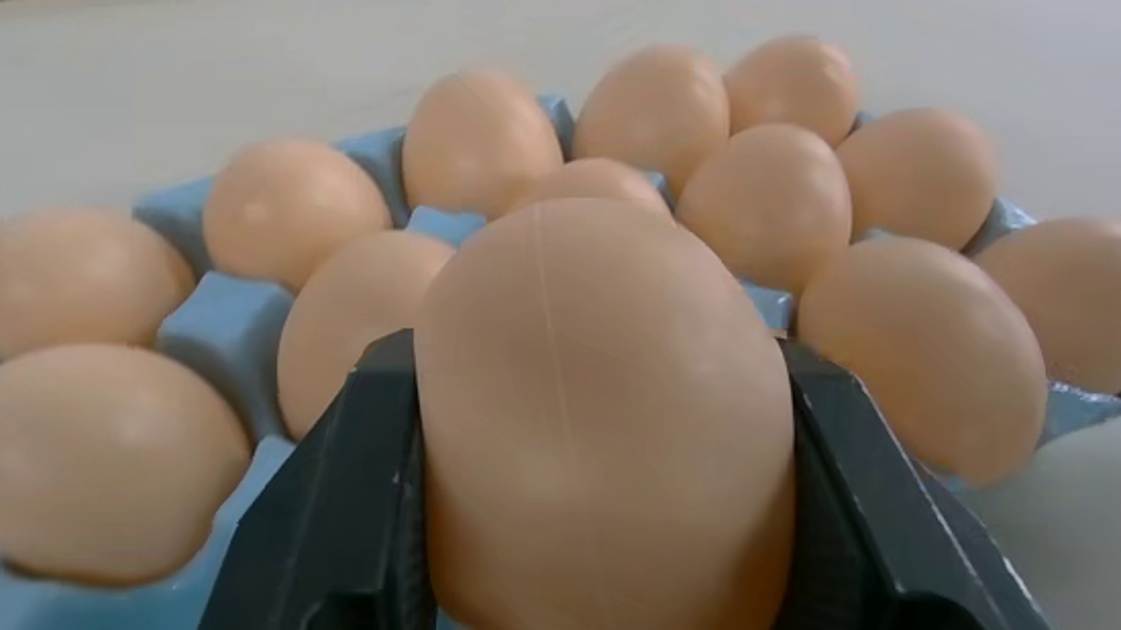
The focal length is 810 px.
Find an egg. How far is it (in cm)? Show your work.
Pixel: (604, 378)
Edge pixels: (427, 468), (791, 443)
Size in the image = sqrt((791 - 427)^2 + (468 - 443)^2) = 365 px
Physical size ≈ 3.2 cm
Distance = focal length * physical size / size in the image = 810 * 3.2 / 365 = 7.1 cm
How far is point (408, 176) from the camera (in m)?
0.188
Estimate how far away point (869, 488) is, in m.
0.063
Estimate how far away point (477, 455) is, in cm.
6.9
